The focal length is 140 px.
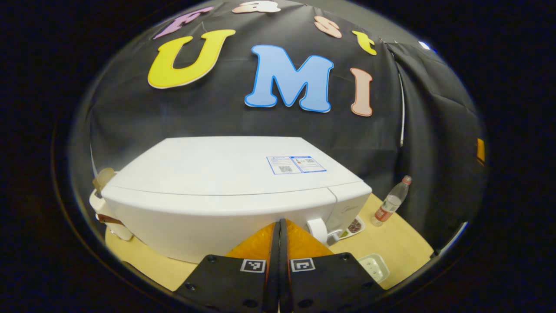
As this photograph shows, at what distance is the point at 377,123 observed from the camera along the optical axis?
0.618 m

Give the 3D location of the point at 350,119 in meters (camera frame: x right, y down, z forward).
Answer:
(0.356, -0.220, 0.583)

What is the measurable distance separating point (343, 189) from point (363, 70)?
0.783m

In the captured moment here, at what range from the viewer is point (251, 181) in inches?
6.70

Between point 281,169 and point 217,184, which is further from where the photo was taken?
point 281,169

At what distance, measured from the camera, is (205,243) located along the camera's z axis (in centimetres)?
13.5

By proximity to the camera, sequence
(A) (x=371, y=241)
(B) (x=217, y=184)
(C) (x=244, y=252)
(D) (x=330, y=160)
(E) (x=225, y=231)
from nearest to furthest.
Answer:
(C) (x=244, y=252)
(E) (x=225, y=231)
(B) (x=217, y=184)
(D) (x=330, y=160)
(A) (x=371, y=241)

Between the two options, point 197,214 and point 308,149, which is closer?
point 197,214

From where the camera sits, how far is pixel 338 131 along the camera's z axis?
58.8 cm

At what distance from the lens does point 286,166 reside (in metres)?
0.220

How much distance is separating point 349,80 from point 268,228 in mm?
734

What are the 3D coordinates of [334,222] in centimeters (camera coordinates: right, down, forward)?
(8.8, 11.0, 18.0)

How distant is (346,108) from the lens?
0.561 m

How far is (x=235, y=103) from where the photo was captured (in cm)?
43.7

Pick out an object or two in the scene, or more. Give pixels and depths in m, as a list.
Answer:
- microwave (225, 182): 0.160 m

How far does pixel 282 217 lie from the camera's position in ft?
0.451

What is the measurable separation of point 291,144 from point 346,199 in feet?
0.722

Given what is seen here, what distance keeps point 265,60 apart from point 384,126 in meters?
0.754
